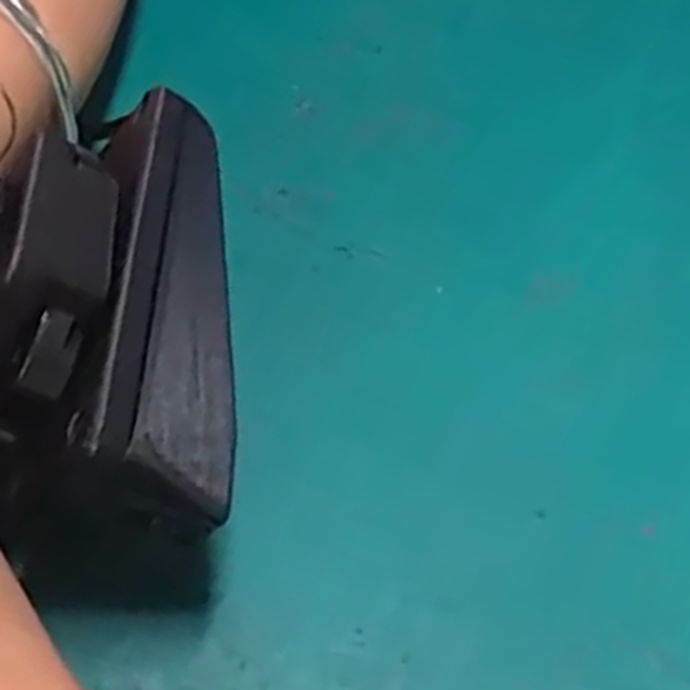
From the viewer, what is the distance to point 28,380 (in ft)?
0.454

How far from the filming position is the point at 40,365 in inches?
5.50

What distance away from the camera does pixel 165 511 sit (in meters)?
0.146

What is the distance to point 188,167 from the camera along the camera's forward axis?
0.532ft

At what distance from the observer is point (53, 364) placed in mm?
140
